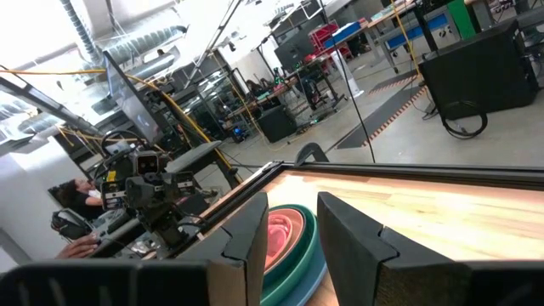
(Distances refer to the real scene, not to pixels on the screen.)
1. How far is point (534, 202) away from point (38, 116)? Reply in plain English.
Between point (534, 202) and point (38, 116), the distance is 547.9 cm.
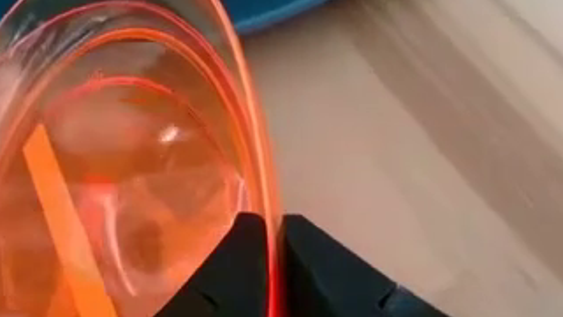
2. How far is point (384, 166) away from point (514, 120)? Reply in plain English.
Between point (384, 166) and point (514, 120), the distance is 4.2 cm.
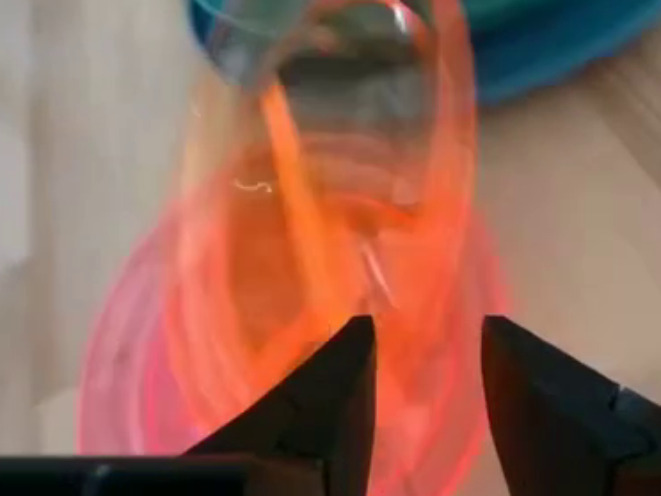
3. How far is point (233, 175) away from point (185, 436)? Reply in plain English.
Between point (233, 175) and point (185, 436), the distance is 10.8 cm.
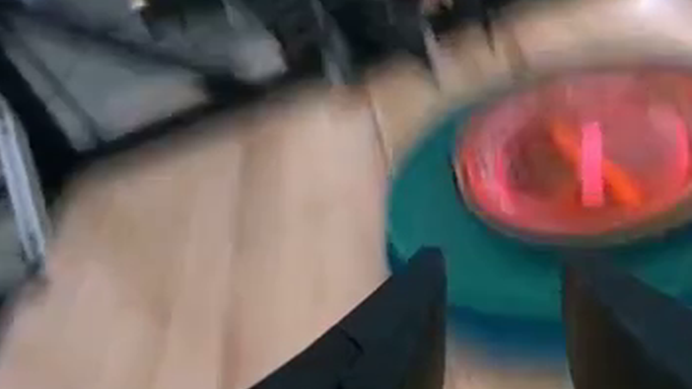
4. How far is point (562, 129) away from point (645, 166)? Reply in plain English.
Between point (562, 129) and point (645, 166), the distance is 7.6 cm.
